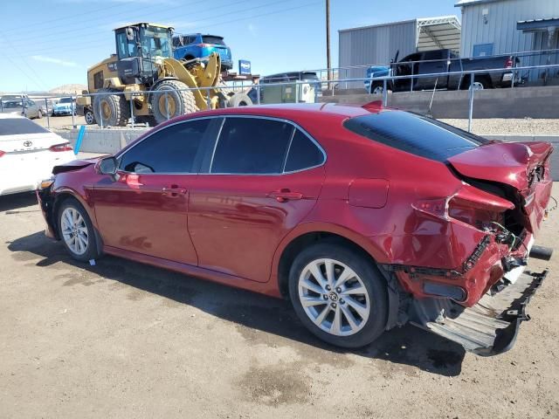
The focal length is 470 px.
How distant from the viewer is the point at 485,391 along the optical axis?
2.72 m

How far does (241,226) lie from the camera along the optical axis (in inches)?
138

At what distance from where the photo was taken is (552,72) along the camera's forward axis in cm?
1777

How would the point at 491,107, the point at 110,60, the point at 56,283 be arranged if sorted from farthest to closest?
the point at 110,60, the point at 491,107, the point at 56,283

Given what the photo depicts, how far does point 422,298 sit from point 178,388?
1.59 metres

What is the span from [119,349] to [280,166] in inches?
68.1

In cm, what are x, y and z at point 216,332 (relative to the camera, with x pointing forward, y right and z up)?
(350, -48, -92)

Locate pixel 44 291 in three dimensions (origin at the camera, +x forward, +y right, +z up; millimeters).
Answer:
(4297, -2172, -762)

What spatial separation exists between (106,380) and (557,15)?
82.7ft

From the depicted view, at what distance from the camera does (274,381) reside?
2898 mm

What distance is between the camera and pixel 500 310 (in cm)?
327

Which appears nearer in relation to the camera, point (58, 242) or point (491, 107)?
point (58, 242)

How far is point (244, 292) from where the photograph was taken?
4.20 m

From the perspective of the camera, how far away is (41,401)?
9.01 feet

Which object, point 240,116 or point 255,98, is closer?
point 240,116

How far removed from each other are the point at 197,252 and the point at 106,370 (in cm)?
117

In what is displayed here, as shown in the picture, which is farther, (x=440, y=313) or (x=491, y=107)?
(x=491, y=107)

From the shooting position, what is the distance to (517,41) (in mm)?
22438

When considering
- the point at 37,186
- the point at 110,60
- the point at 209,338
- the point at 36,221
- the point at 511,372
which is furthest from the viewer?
the point at 110,60

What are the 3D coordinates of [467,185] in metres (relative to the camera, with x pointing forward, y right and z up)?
(2.74, 1.11, 0.14)

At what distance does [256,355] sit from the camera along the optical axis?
3.17 metres

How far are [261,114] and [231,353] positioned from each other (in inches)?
71.0

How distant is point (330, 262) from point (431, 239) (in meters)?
0.70
